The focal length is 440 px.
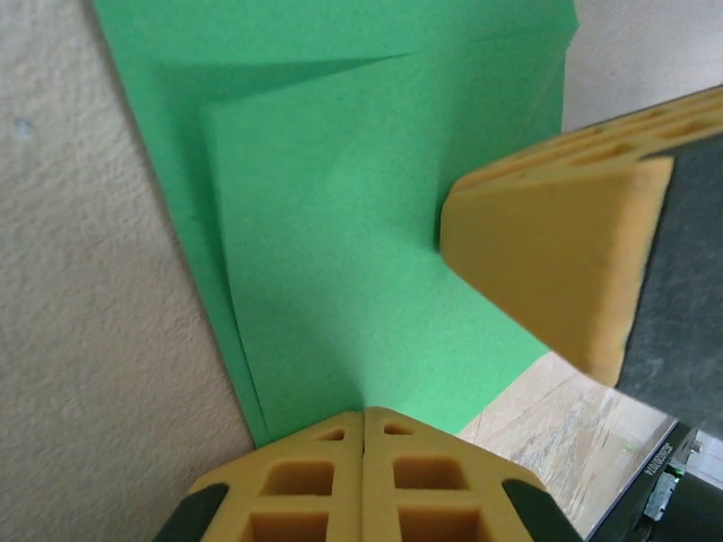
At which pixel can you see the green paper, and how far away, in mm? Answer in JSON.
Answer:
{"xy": [339, 226], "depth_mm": 74}

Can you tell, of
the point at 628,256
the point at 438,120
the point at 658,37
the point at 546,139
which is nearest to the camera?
the point at 628,256

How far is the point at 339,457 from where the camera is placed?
0.07 m

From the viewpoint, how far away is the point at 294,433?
8.0 centimetres

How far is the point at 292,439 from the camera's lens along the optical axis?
3.04 inches

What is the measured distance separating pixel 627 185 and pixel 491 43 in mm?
43

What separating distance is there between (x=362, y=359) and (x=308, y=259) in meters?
0.03

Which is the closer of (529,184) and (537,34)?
(529,184)

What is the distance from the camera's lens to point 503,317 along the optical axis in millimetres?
119

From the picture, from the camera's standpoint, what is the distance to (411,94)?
7.6 centimetres

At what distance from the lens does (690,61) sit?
15.6 cm

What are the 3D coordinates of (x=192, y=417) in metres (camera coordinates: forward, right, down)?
(0.067, -0.025, 0.023)

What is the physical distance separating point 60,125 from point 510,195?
63 millimetres

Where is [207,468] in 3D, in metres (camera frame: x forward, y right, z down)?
(0.072, -0.025, 0.033)

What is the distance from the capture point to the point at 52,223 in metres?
0.05

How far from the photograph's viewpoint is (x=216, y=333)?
0.214ft

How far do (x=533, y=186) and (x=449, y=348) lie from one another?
48 mm

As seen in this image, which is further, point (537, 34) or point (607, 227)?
point (537, 34)
